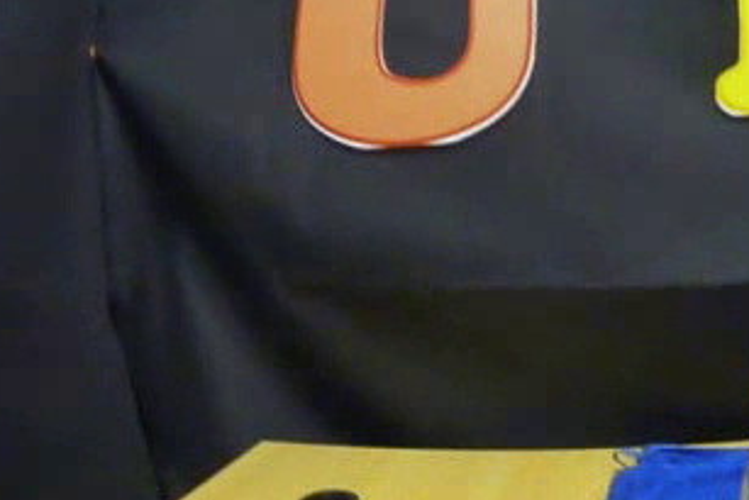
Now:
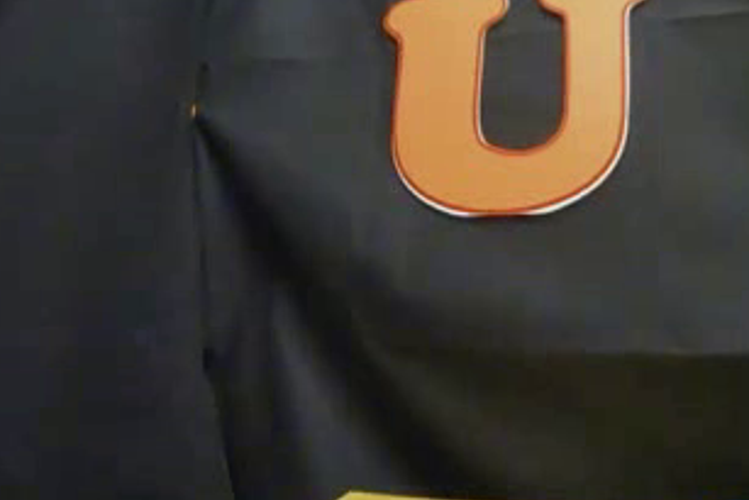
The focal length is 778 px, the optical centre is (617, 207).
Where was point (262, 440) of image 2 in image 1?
[171, 391]
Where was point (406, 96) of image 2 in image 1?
[307, 27]
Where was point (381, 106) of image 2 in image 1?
[282, 38]
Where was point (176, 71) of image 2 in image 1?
[75, 13]
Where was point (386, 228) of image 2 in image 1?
[287, 162]
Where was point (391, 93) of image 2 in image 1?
[292, 25]
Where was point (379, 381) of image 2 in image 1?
[285, 323]
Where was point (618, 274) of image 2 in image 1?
[524, 207]
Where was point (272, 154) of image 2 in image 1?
[170, 94]
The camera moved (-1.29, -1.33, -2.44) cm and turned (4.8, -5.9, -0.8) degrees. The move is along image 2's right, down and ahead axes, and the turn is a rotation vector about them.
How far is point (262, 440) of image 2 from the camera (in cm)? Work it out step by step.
Same point in image 1: (171, 391)
Lens distortion: too large to triangulate
Estimated depth ≈ 80.2 cm
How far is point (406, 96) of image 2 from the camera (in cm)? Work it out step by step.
Same point in image 1: (307, 27)
Lens distortion: too large to triangulate
Estimated depth ≈ 78.8 cm
